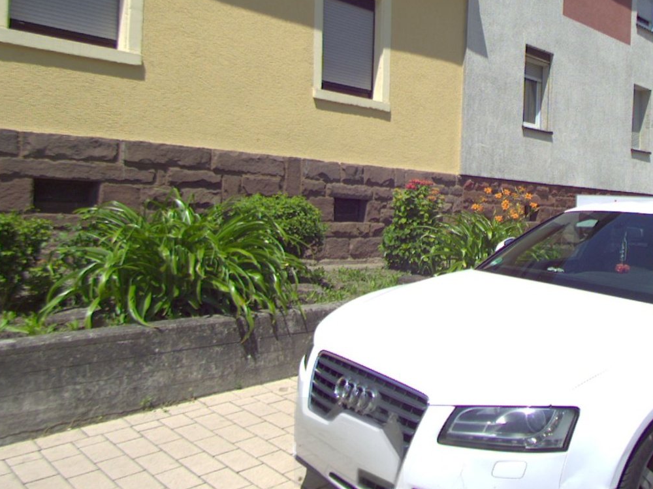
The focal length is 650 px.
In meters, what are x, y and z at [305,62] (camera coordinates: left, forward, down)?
(0.24, 8.28, -2.24)

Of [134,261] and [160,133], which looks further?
[160,133]

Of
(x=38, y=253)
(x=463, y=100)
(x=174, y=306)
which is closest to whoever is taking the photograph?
(x=174, y=306)

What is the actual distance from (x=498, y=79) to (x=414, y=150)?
7.67ft

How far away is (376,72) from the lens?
9.17 meters

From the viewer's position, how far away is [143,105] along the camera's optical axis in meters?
7.07

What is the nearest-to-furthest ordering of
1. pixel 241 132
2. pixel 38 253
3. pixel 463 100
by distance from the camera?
pixel 38 253 → pixel 241 132 → pixel 463 100

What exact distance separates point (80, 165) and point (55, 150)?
10.3 inches

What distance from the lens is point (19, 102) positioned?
6.37 meters

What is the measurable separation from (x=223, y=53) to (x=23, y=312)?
3.60m

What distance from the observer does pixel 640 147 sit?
14517mm

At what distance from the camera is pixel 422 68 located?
377 inches

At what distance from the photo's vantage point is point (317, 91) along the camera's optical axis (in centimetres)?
838

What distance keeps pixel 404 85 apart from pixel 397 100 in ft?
0.86

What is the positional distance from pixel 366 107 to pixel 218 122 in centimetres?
228

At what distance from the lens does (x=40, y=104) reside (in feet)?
21.2

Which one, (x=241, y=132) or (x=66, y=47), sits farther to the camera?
(x=241, y=132)

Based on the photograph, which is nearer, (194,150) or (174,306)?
(174,306)

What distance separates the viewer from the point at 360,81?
9103mm

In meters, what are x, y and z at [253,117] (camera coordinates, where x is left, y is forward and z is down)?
(0.85, 7.87, -1.47)

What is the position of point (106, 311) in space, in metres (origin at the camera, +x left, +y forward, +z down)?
(1.54, 4.90, 0.46)

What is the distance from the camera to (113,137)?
6.85 m

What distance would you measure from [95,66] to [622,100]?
36.3ft
